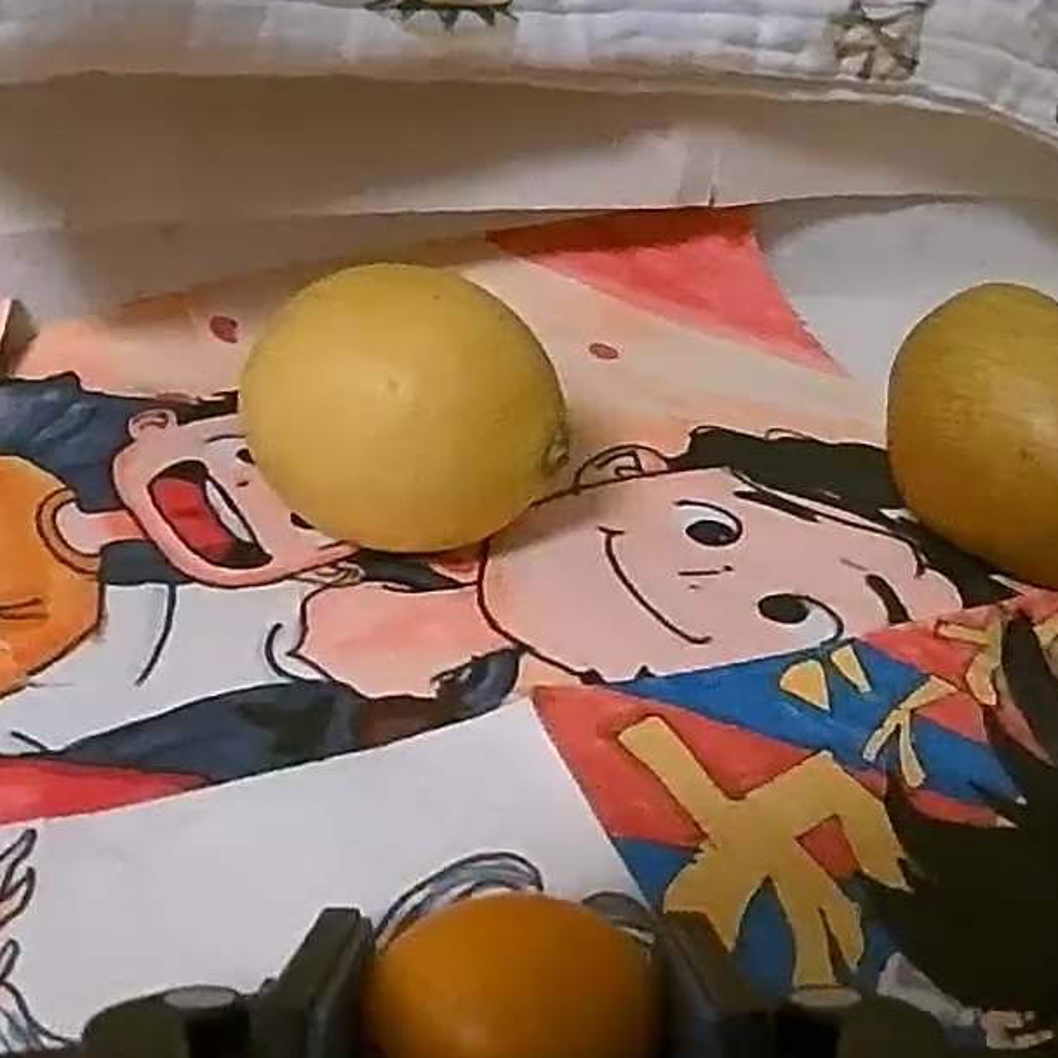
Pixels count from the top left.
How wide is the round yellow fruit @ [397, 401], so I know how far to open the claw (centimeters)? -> I'd say 5.5 cm.
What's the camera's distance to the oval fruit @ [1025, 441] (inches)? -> The oval fruit @ [1025, 441] sits about 9.3 in away.
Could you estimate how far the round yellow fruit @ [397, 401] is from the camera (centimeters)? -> It's 22.7 cm away.
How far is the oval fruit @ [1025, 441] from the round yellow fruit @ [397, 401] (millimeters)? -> The distance is about 121 mm.
